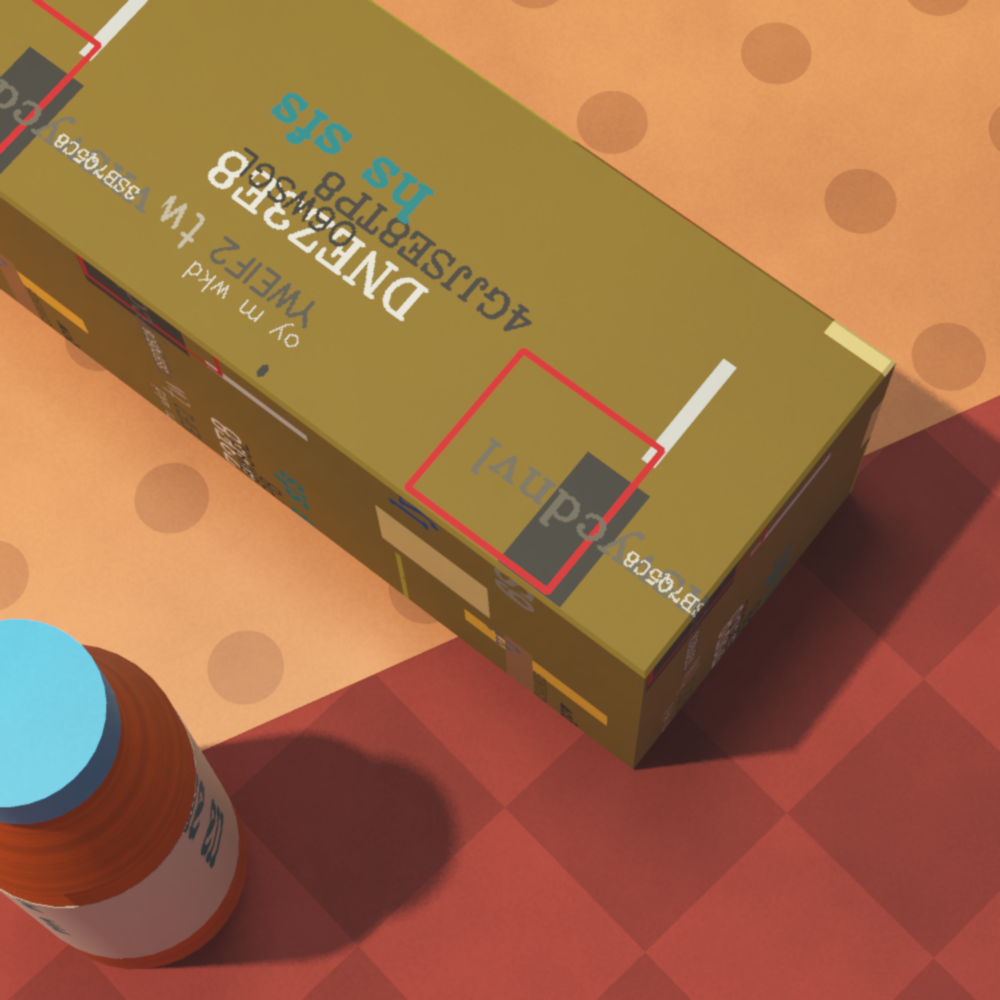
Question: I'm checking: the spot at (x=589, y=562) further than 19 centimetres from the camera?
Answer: yes

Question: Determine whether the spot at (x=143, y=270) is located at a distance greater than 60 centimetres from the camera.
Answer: no

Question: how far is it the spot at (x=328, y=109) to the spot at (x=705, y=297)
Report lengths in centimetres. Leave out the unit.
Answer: 8.2

